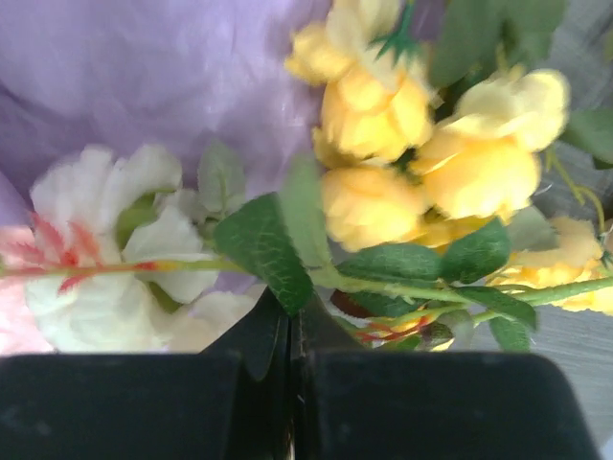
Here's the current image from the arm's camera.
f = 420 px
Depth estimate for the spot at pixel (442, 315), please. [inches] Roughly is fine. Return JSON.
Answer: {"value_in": 6}
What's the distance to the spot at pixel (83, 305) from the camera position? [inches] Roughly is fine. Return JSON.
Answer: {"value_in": 5}
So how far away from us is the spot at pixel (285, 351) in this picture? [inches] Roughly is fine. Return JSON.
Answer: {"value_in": 3}
